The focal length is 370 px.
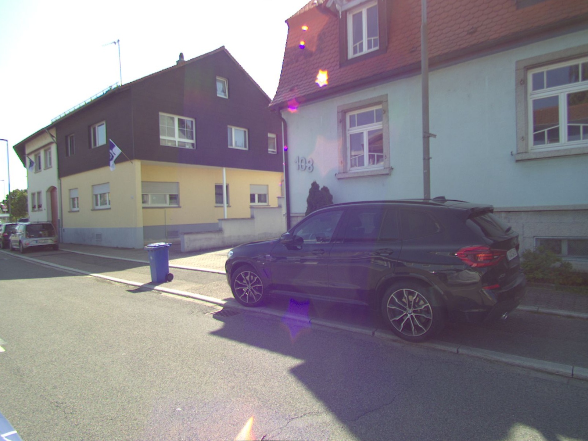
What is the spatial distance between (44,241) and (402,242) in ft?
61.8

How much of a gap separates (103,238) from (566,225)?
19.2 metres

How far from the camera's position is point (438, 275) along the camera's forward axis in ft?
13.3

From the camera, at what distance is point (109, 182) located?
18303mm

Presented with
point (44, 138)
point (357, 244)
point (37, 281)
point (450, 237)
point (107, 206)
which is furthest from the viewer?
point (44, 138)

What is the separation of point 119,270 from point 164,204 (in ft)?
43.6

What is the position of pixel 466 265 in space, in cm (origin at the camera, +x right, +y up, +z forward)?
(182, -47, 402)

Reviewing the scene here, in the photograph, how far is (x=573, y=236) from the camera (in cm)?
714

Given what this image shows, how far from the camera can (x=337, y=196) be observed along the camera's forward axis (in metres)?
10.1

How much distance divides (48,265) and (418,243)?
13.6m

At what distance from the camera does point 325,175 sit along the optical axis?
1033 centimetres

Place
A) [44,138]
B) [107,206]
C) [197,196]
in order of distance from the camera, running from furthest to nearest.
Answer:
[44,138] → [197,196] → [107,206]

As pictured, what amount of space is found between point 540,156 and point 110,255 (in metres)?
14.8

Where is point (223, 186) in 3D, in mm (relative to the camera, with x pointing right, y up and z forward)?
(-4026, 1920, 20828)

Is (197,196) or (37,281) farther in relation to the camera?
(197,196)

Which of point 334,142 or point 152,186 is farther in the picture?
point 152,186

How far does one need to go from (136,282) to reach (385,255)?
6.92 metres

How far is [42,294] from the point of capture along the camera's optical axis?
7.73m

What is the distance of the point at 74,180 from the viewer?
21152 mm

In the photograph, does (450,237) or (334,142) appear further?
(334,142)

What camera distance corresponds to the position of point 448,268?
411cm

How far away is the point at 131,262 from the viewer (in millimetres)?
12728

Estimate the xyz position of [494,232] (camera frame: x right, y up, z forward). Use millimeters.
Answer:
(2164, -123, 4133)
